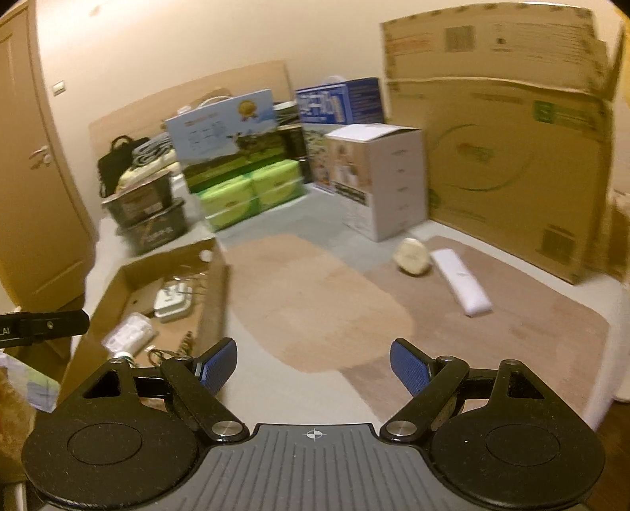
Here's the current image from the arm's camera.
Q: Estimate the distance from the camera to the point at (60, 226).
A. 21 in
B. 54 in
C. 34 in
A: B. 54 in
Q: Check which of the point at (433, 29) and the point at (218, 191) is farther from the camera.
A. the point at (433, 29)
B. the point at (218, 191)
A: B. the point at (218, 191)
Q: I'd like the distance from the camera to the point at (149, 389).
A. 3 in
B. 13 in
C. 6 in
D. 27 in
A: A. 3 in
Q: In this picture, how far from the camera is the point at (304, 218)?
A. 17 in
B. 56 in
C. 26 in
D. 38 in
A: C. 26 in
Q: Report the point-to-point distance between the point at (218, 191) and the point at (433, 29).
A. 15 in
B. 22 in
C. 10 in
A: B. 22 in
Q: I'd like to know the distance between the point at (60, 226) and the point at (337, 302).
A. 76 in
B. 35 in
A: A. 76 in
